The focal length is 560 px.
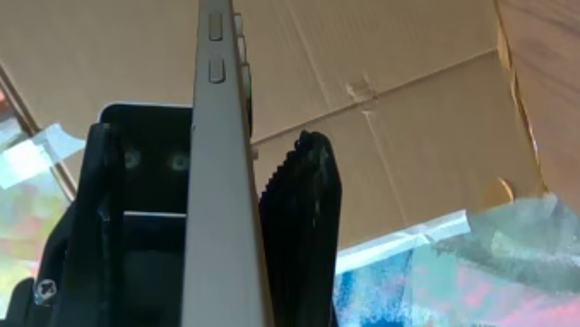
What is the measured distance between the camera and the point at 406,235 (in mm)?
809

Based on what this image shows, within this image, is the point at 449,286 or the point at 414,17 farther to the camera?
the point at 449,286

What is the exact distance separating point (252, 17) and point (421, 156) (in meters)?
0.287

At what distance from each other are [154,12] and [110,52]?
0.077 m

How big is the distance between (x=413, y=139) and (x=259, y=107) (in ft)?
0.666

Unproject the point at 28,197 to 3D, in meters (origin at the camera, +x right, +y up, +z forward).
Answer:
(-0.373, -0.050, 0.749)

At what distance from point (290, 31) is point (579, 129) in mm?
320

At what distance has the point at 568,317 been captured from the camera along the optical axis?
87.9 centimetres

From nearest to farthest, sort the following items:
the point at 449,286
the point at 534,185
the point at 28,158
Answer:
the point at 28,158, the point at 534,185, the point at 449,286

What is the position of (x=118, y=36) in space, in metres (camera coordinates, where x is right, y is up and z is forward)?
(-0.212, 0.157, 0.660)

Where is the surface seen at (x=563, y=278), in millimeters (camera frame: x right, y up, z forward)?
(380, -160, 850)

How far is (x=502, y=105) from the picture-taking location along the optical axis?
0.730 metres

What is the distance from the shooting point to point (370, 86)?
2.330ft

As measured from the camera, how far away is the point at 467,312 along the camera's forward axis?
87.4 cm

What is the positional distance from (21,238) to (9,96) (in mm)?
222

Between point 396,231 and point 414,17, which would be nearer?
point 414,17

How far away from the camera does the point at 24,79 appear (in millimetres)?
675

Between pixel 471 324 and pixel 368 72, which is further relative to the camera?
pixel 471 324

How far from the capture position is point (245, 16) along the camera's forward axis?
0.661m

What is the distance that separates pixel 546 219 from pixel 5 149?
2.439ft

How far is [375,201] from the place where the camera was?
30.84 inches

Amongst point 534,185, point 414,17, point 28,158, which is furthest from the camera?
point 534,185

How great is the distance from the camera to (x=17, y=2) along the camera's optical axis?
632 mm
